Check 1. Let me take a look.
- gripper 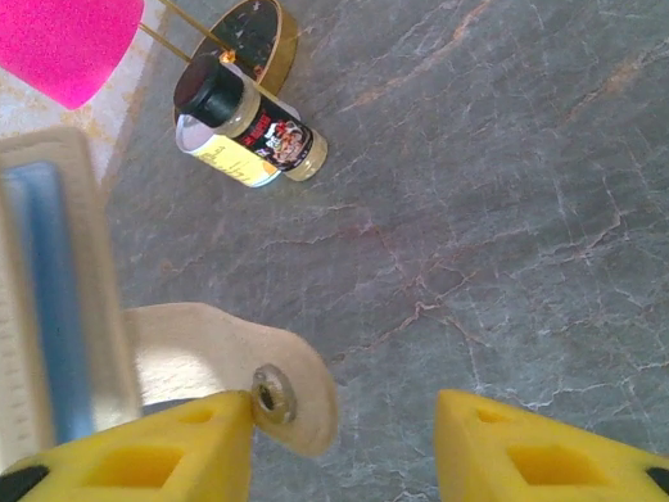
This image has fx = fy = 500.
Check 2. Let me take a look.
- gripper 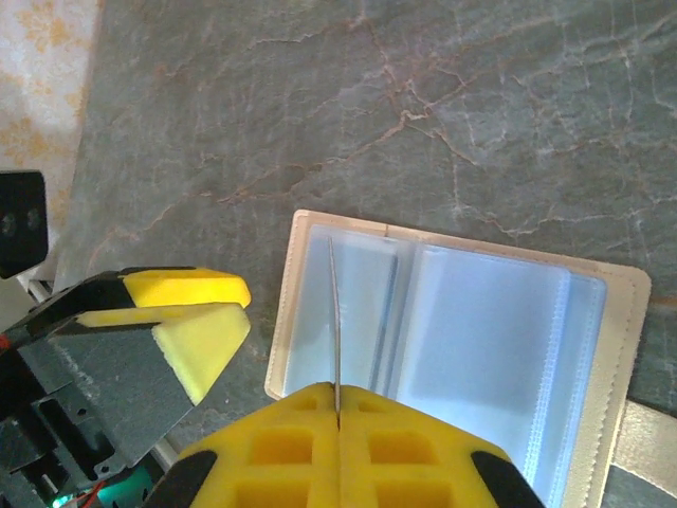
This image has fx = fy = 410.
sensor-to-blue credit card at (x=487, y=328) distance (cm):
15
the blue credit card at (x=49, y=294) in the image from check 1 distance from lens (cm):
9
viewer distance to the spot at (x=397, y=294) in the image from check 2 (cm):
18
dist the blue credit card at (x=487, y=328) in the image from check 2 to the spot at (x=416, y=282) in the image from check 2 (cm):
3
